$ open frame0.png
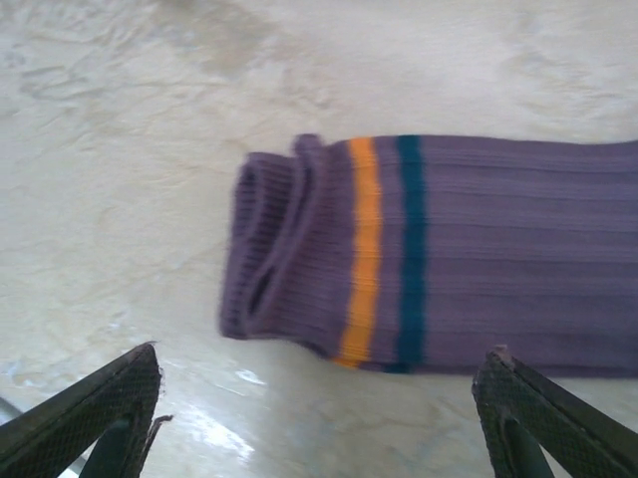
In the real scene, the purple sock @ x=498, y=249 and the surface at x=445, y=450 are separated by 77 mm, point to point.
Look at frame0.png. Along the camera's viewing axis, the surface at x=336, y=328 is 147 mm out.
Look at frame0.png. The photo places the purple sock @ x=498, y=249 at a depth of 151 mm.
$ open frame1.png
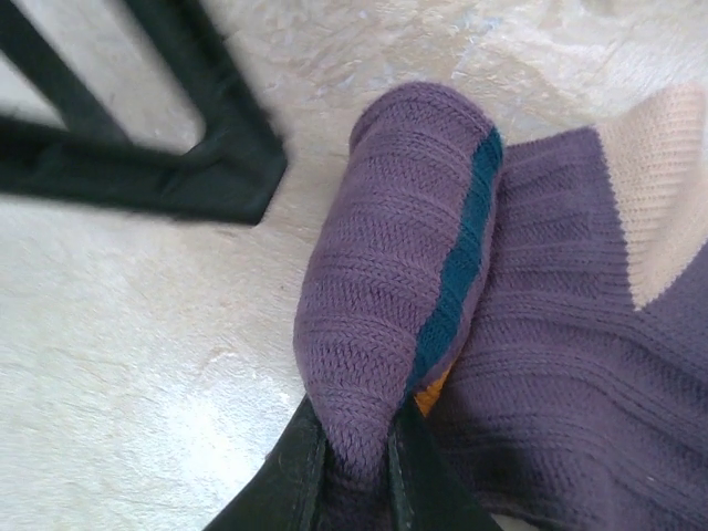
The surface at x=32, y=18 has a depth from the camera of 191 mm.
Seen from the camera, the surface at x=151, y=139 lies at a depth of 154 mm.
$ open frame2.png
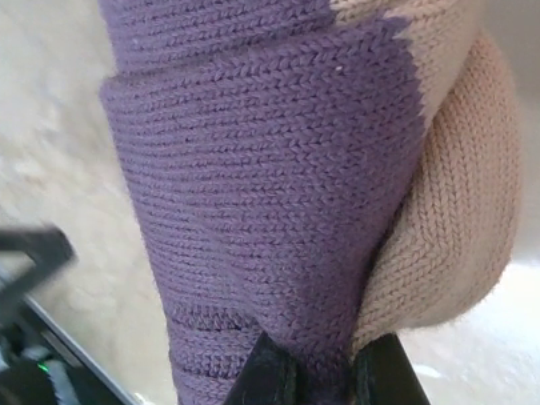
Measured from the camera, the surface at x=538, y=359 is 153 mm away.
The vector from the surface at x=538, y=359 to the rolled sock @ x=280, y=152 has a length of 126 mm.
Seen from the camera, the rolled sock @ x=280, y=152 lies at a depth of 70 mm.
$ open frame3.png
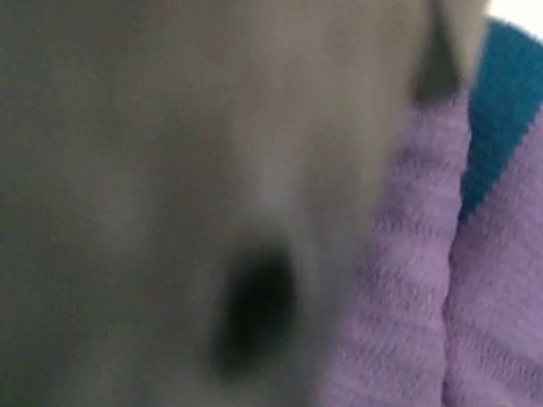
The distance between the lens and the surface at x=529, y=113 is 129 mm.
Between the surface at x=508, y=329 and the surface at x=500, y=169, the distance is 28 mm.
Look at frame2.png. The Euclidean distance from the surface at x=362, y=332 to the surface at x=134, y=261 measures 242 mm.
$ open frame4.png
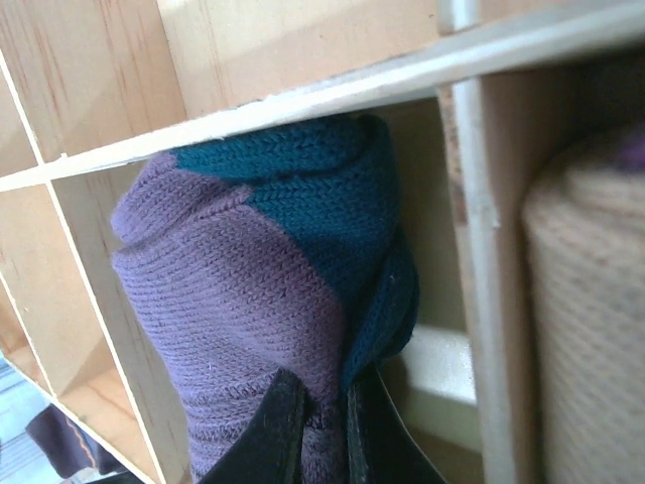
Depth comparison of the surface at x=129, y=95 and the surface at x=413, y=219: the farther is the surface at x=129, y=95.
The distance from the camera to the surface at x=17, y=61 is 97 mm.
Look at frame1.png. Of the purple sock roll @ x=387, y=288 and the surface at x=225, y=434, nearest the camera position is the purple sock roll @ x=387, y=288.
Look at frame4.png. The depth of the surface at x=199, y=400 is 92 mm.
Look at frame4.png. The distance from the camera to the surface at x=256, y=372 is 84 mm.
